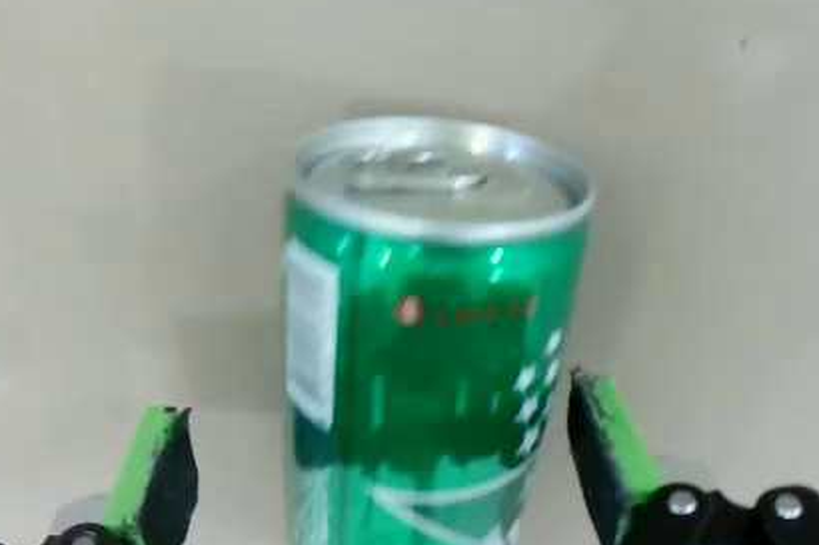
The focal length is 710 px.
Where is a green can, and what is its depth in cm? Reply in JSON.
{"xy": [434, 230], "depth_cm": 9.9}
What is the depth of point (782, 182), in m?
0.133
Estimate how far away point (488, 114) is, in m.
0.136
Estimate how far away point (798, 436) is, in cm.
15.6
